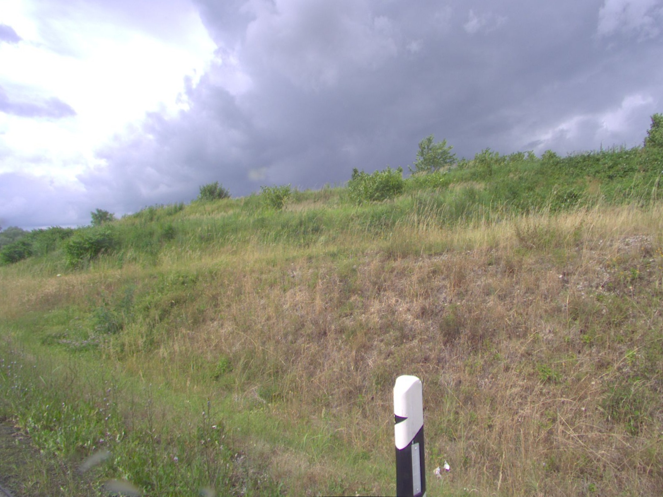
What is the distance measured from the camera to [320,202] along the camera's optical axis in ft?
76.7

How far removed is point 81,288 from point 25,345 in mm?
5391

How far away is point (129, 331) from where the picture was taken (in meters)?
8.65

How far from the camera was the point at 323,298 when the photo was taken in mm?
7415

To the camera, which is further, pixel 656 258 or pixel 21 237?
pixel 21 237

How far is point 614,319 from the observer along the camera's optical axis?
4.64 meters

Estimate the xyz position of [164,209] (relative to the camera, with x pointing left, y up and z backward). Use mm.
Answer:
(15175, 3418, -38189)

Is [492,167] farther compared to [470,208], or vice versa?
[492,167]

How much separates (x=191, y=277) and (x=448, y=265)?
6.30 meters

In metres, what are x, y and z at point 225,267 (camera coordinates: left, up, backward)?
(2.61, -0.45, -10.19)

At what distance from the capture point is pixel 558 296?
212 inches

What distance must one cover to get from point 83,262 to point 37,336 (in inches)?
631

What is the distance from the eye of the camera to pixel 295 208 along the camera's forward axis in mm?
21473

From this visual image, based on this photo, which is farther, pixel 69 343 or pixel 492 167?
pixel 492 167

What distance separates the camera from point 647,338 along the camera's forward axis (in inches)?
170

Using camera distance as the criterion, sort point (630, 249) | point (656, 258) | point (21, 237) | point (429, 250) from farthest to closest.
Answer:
point (21, 237) > point (429, 250) > point (630, 249) > point (656, 258)

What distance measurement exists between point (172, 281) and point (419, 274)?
21.6 ft

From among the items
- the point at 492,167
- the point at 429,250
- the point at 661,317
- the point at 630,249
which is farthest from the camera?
the point at 492,167

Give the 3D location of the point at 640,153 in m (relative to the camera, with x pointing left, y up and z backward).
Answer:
(-14.25, 4.20, -18.03)

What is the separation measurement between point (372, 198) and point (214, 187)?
3940 cm

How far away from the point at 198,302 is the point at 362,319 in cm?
418

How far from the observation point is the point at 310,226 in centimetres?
1660

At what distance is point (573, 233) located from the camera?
21.6 feet
